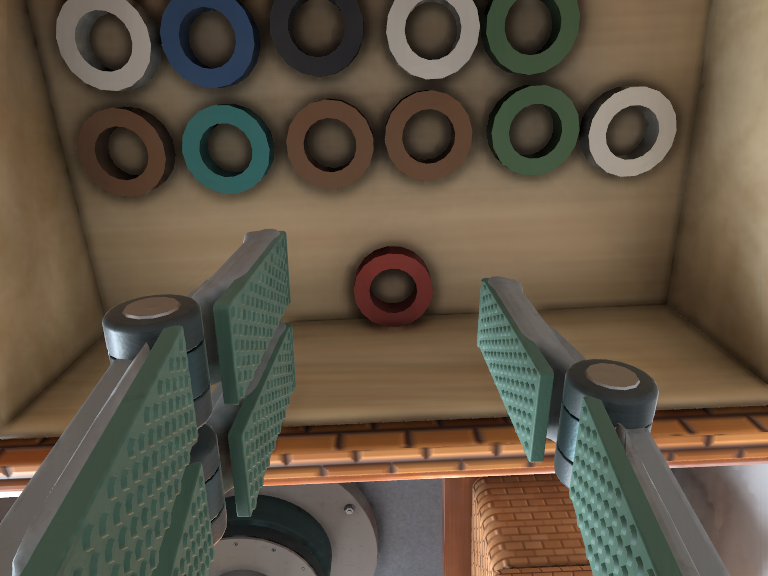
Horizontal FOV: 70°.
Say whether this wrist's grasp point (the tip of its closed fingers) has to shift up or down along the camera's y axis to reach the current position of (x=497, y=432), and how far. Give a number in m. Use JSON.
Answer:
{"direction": "down", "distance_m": 0.046}

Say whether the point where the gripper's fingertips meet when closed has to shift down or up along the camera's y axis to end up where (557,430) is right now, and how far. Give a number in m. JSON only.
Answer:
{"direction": "down", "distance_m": 0.021}

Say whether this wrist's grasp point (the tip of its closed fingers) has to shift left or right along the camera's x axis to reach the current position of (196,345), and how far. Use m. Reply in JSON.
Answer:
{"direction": "left", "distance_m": 0.041}

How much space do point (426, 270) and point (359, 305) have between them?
0.04 metres

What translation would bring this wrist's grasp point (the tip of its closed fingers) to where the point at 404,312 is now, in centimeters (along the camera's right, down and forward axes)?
(1.2, -0.2, 14.8)

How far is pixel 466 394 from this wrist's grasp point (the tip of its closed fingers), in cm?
9.4

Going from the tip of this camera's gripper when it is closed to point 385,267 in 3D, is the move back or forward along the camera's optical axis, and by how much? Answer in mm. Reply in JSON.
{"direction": "forward", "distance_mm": 138}

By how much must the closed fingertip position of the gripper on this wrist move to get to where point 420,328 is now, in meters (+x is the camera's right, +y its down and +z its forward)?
(0.021, 0.007, 0.148)

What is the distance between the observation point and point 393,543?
1.32 metres

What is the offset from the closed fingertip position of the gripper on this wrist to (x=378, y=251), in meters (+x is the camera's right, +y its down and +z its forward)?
(-0.004, -0.038, 0.145)

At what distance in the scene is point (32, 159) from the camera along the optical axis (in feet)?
0.91

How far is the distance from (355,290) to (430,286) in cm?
4.4

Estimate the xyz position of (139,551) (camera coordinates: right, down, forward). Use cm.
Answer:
(-3.5, 3.8, 7.9)

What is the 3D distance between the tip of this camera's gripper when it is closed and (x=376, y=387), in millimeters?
94

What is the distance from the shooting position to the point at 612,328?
311 mm

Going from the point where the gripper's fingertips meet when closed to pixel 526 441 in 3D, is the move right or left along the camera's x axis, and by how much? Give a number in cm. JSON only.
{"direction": "right", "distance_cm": 3.6}

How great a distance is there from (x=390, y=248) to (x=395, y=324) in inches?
1.79

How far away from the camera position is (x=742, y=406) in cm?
24.8

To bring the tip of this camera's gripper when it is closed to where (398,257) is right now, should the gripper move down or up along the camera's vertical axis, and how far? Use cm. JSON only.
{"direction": "up", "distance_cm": 3.4}

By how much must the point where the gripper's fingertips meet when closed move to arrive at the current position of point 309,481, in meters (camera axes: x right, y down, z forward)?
(-0.034, 0.070, 0.071)
